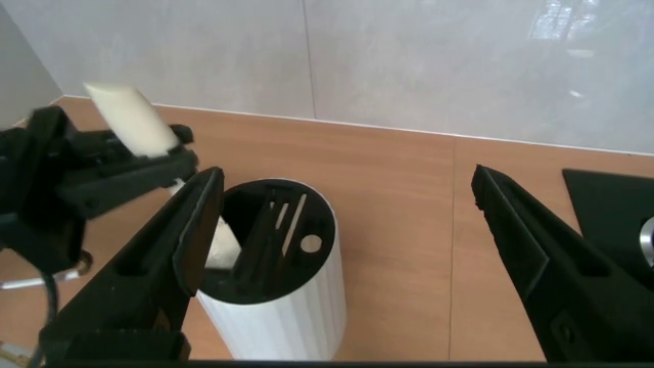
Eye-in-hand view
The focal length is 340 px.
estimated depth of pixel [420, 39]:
0.619 m
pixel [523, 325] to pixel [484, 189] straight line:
0.433 m
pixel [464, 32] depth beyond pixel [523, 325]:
0.140 m
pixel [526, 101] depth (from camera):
0.643 m
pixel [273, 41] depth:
0.703 m
